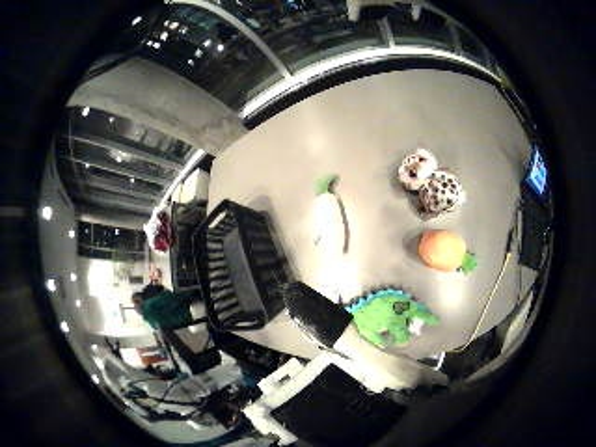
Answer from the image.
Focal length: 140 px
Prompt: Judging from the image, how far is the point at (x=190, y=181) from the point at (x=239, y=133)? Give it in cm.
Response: ~117.3 cm

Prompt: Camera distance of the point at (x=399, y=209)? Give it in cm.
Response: ~28.3 cm

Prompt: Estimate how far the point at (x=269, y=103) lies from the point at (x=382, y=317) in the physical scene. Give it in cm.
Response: ~178.2 cm

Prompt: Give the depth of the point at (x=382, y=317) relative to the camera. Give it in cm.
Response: ~21.7 cm

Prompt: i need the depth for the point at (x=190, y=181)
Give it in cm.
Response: ~181.9 cm

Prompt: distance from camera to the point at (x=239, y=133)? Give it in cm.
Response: ~133.2 cm

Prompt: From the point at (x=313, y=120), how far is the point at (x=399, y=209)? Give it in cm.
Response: ~40.0 cm

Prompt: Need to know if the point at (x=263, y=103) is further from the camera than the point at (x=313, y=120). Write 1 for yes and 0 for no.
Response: 1

